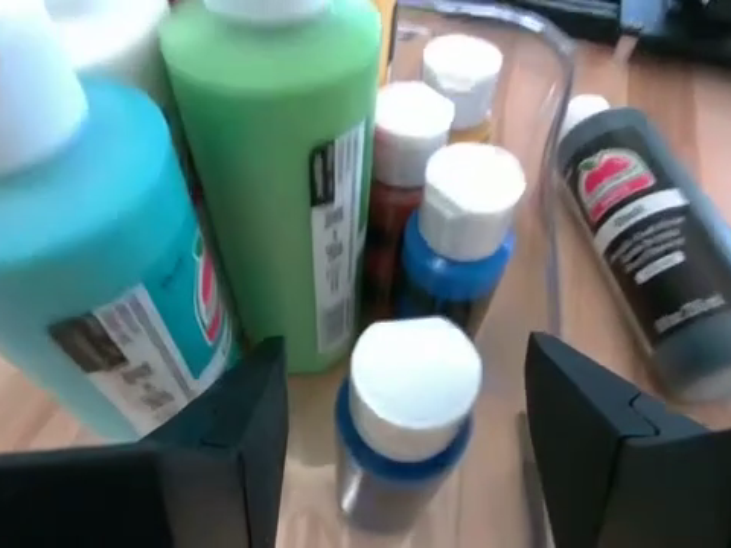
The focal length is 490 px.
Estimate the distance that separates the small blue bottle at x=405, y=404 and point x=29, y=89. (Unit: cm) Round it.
8cm
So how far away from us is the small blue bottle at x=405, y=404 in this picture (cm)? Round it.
10cm
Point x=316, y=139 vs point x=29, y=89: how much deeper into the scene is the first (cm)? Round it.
4cm
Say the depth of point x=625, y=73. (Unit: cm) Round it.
34cm
